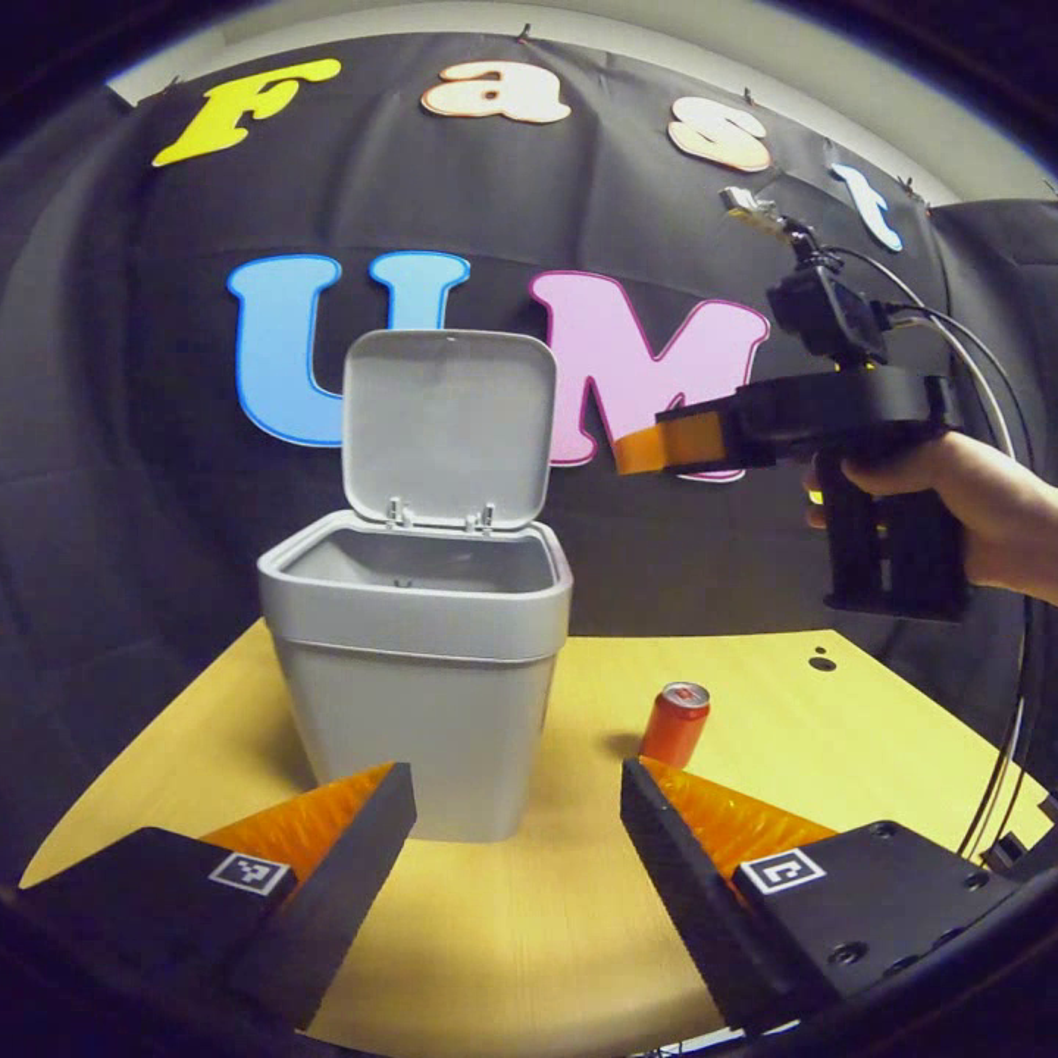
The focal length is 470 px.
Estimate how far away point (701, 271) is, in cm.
52.5
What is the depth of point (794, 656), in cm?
73.7
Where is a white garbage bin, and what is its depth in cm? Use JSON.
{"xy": [454, 465], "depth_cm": 41.4}
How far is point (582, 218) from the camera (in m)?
0.49
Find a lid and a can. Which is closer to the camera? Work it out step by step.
Lid: pixel (448, 391), depth ≈ 38.5 cm
Can: pixel (684, 703), depth ≈ 43.5 cm
Compare the depths: 38.5 < 43.5
Closer to the camera: lid
